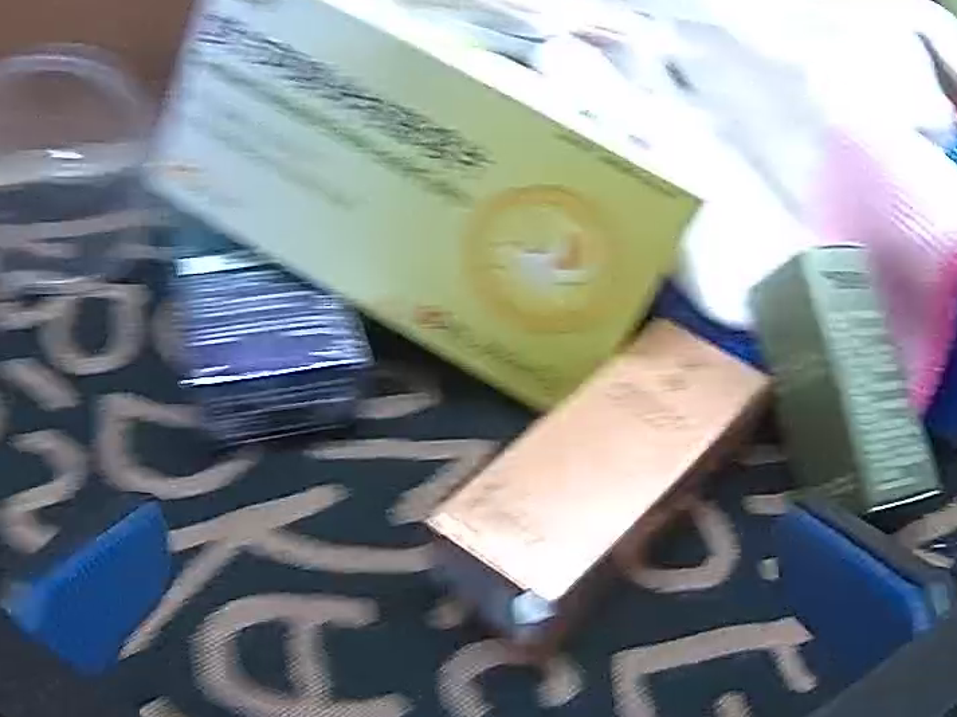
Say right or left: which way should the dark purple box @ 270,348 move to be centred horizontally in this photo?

right

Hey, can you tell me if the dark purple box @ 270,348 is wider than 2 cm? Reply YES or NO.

YES

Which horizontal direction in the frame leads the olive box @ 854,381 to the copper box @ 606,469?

left

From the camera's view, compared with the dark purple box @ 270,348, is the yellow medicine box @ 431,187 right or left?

right

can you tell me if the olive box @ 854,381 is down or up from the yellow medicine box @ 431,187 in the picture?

down

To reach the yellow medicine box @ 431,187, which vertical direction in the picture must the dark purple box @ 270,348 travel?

up

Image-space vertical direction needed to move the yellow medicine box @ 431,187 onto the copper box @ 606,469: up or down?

down

